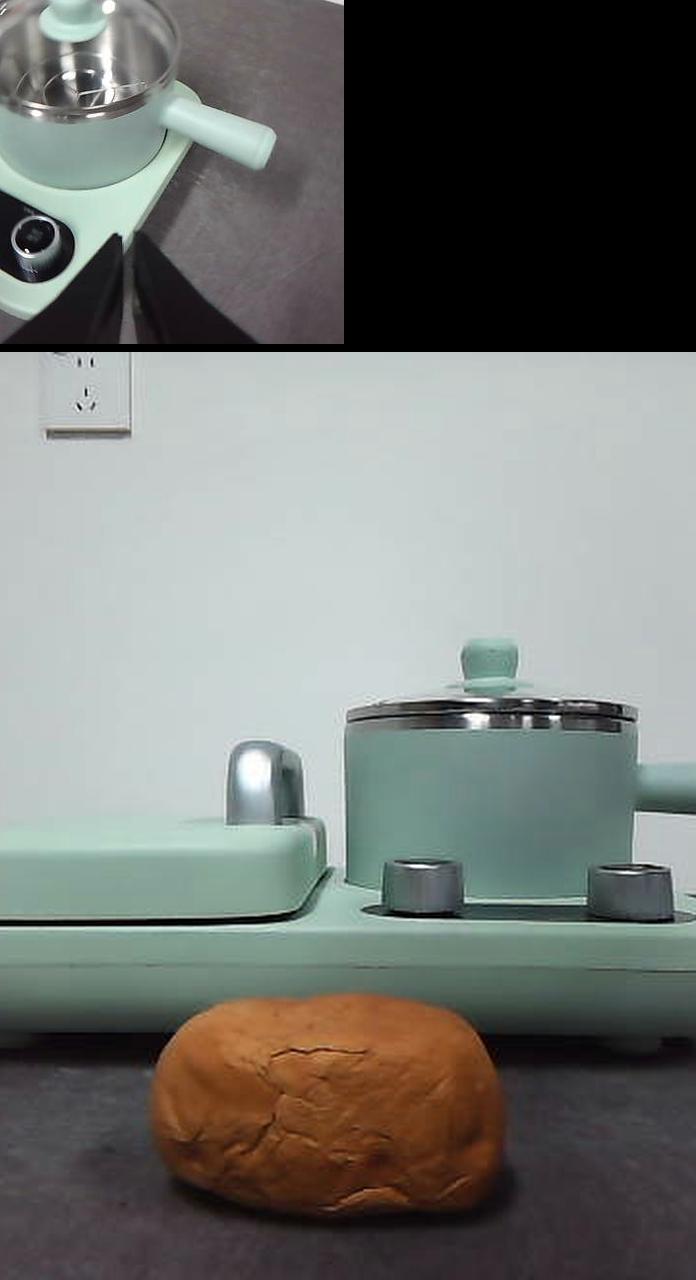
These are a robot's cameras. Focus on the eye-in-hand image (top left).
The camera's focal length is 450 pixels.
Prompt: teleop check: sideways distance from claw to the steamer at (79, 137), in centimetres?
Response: 3.2 centimetres left

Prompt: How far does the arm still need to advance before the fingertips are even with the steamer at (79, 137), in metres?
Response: approx. 0.180 metres

